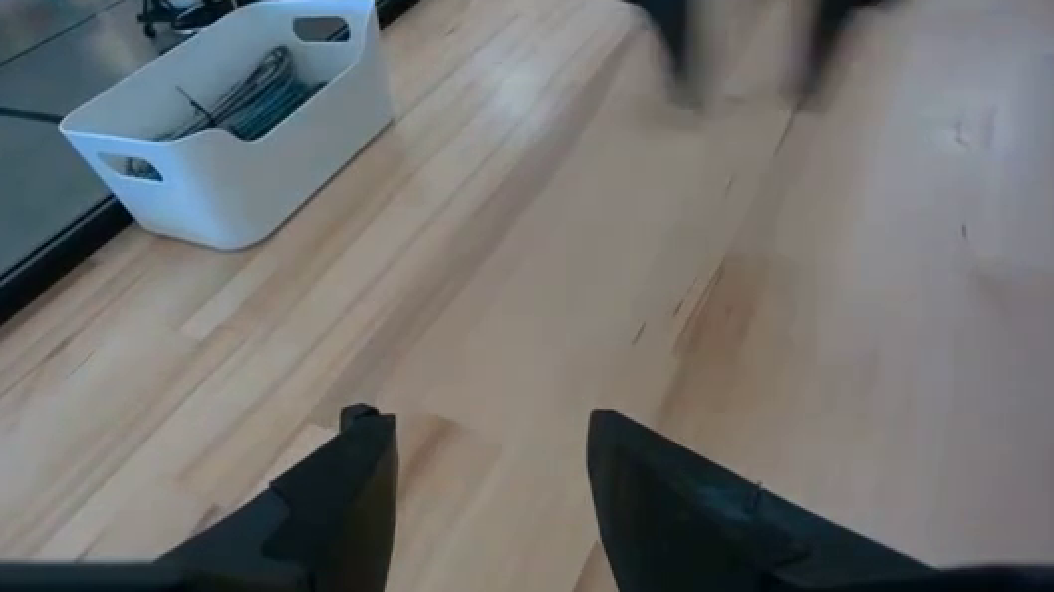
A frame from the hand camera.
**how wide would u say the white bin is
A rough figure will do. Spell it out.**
twenty-one centimetres

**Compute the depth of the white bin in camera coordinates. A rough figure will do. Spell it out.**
thirty-eight centimetres

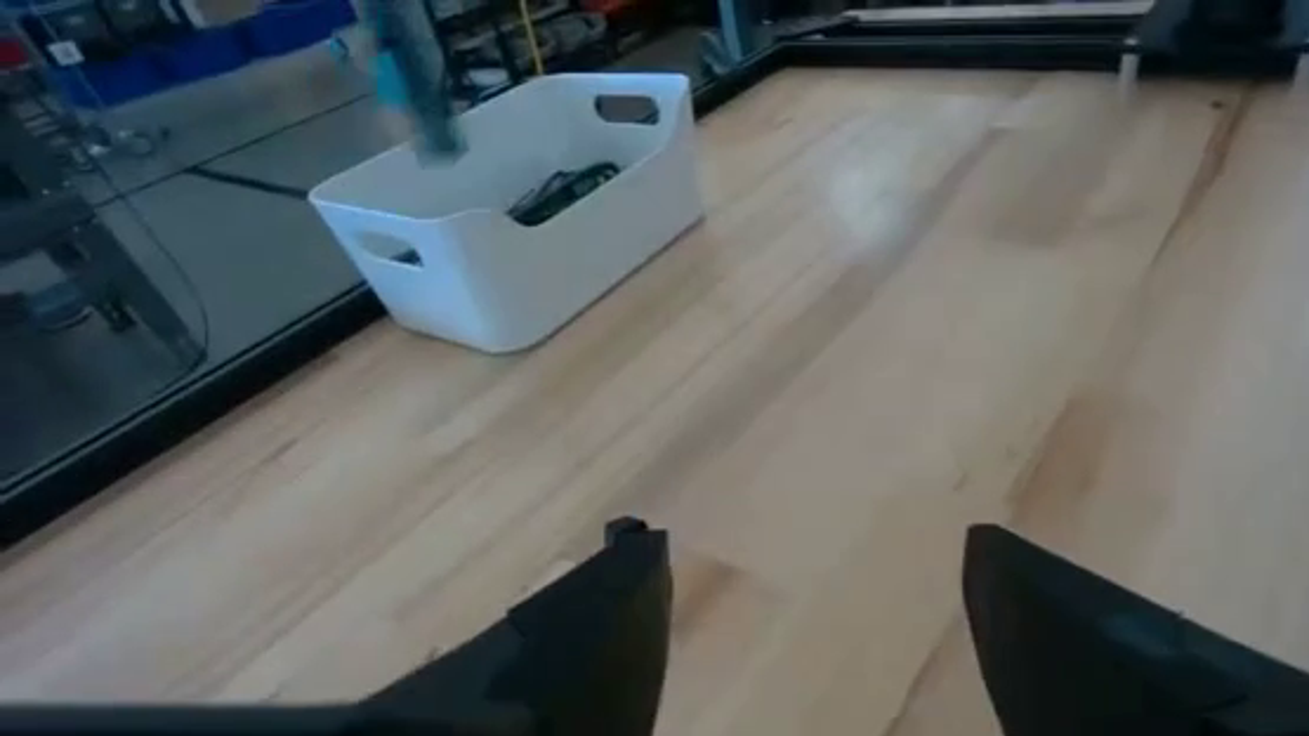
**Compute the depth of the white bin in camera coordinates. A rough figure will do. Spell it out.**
thirty-eight centimetres

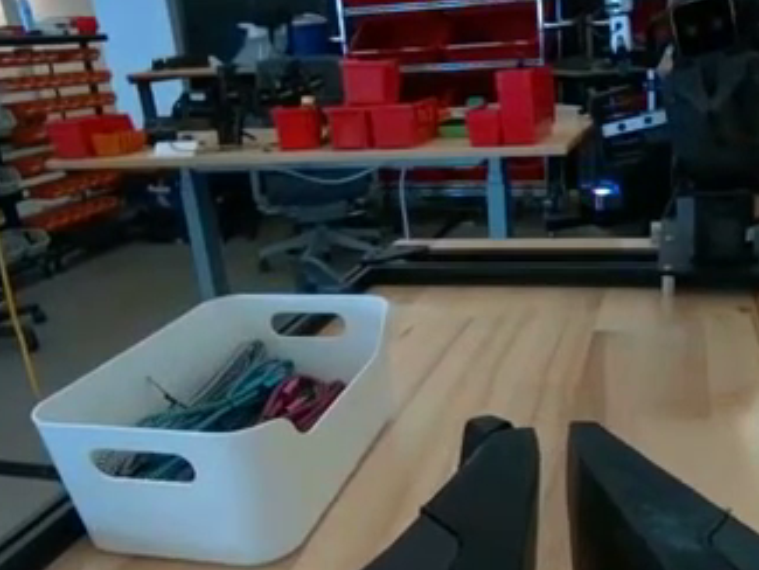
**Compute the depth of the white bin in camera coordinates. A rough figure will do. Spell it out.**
thirty-eight centimetres

